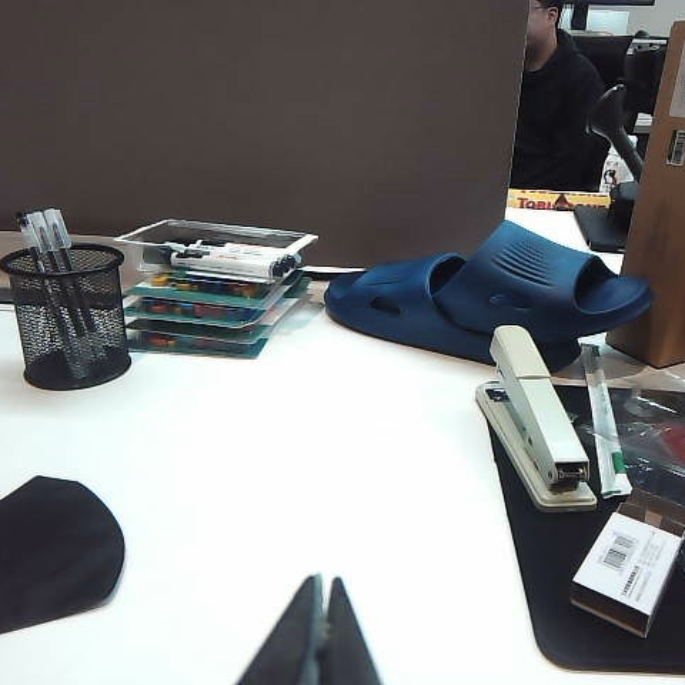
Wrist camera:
1. What forward distance along the gripper's axis separates the fingertips from the smooth grey stapler?
1: 65.2 cm 2: 140.2 cm 3: 301.3 cm 4: 30.3 cm
4
2. In this wrist-cam shot, is the smooth grey stapler on the left or the right side of the fingers?
1: right 2: left
1
